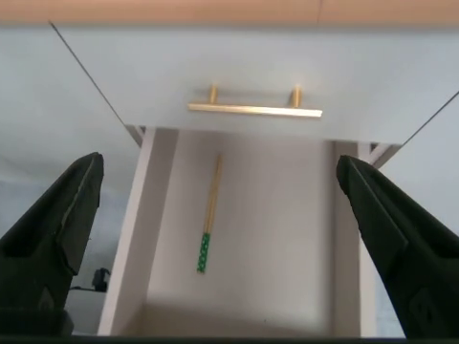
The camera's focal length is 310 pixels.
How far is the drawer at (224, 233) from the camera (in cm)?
53.1
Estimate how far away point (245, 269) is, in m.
0.55
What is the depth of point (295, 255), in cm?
54.4
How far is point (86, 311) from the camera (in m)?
0.71
